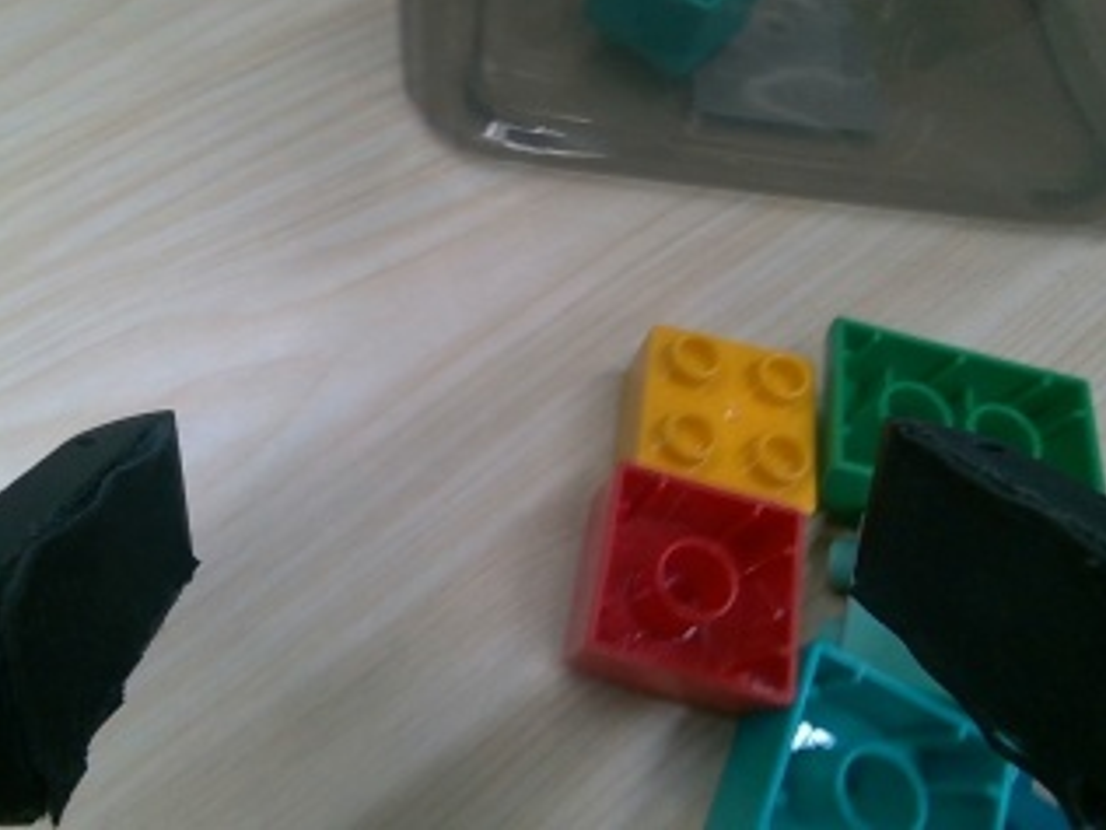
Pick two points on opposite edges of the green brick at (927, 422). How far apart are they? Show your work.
Real size: about 5.1 cm
Edge pixels: (820, 422), (1093, 422)
Apparent size = 1093 - 820 = 273 px
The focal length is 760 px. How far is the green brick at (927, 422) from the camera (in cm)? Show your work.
Distance = focal length * real size / apparent size = 760 * 5.1 / 273 = 14.2 cm
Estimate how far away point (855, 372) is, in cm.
14.6
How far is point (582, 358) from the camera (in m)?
0.162
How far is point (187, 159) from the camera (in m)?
0.177
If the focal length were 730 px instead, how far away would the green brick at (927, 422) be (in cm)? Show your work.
Distance = focal length * real size / apparent size = 730 * 5.1 / 273 = 13.6 cm
